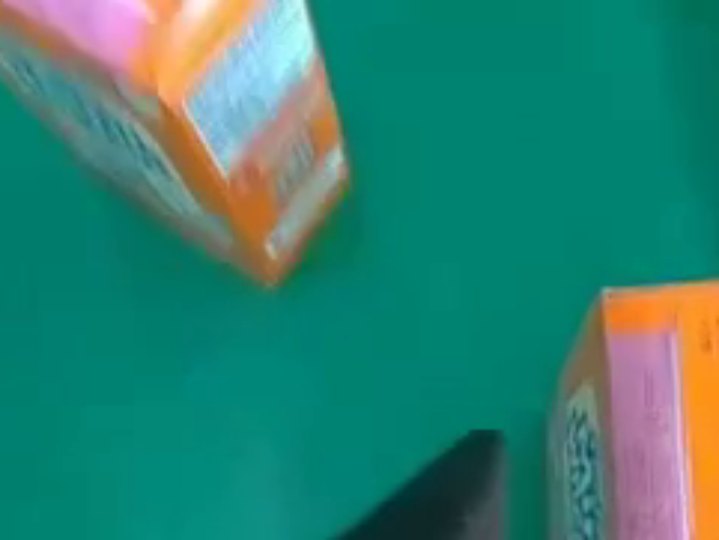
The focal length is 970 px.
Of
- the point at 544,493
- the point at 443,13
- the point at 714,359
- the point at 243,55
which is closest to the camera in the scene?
the point at 714,359

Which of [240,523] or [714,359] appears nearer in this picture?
[714,359]

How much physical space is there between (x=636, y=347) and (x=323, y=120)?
0.121m

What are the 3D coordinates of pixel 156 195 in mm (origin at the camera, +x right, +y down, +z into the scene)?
(-51, -19, 272)

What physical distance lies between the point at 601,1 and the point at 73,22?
192 millimetres

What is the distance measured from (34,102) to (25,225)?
64 mm

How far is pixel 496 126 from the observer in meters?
0.312

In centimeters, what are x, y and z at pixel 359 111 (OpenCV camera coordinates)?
(0.1, -5.0, 31.8)

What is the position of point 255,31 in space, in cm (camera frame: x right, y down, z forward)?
(-1.9, -4.7, 20.2)

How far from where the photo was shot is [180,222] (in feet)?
0.940

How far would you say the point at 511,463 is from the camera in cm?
27.8

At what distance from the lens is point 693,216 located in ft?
0.974

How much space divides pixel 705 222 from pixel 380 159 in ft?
0.342

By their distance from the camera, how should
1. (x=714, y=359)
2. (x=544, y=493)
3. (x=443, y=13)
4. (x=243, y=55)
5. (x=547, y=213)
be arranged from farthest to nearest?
(x=443, y=13) > (x=547, y=213) > (x=544, y=493) > (x=243, y=55) > (x=714, y=359)

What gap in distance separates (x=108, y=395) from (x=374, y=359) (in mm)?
75

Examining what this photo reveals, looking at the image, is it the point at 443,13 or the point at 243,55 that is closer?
the point at 243,55

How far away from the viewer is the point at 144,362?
11.71 inches

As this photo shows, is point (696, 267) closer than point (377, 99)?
Yes

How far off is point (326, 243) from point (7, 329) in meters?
0.094

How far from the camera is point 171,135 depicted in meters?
0.208

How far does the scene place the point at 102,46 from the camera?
0.626 feet

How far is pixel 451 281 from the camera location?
0.297m

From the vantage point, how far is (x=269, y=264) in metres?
0.283
